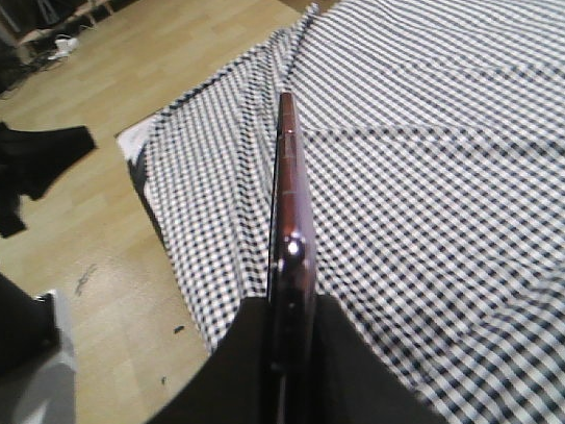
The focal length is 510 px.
Comparing the phone near x=290, y=212 with the point at x=473, y=200, the object at greater depth is the point at x=473, y=200.
Comparing the point at x=327, y=39 with the point at x=172, y=314, the object at greater depth is the point at x=172, y=314.
Comparing the point at x=503, y=86 with the point at x=73, y=72, the object at greater depth is the point at x=73, y=72.
Comparing the point at x=242, y=321 with the point at x=395, y=124, the object at greater depth is the point at x=395, y=124.
